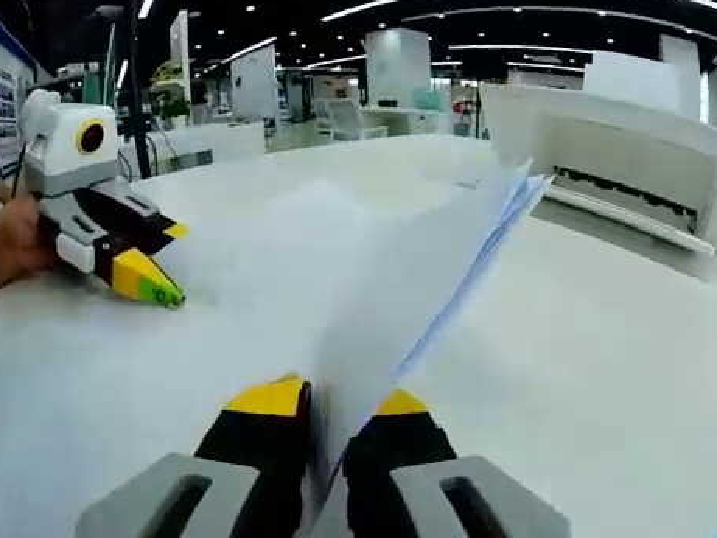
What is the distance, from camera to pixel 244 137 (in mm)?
1893

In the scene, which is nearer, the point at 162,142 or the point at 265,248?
the point at 265,248

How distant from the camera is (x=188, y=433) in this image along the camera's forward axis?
109 mm

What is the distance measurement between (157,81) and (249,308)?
11.890ft

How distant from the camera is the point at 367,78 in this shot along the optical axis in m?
4.938

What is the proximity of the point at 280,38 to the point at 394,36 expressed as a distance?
1.979 m

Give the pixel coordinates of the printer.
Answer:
(624, 167)

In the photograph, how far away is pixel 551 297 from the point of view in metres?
0.195

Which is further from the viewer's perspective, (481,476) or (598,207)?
(598,207)

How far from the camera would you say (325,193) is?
1.326ft

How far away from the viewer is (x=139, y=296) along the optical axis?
17.3 centimetres

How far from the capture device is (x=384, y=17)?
4.419 metres

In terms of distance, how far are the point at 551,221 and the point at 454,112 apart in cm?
389.9

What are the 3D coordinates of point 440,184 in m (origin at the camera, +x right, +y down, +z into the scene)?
(0.120, -0.119, 0.449)

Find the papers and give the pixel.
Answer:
(406, 257)

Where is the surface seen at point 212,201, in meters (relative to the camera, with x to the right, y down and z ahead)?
(-0.190, -0.086, 0.390)

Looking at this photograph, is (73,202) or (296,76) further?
(296,76)

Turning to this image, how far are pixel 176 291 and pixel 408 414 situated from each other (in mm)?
160

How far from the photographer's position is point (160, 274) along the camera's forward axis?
0.586 feet
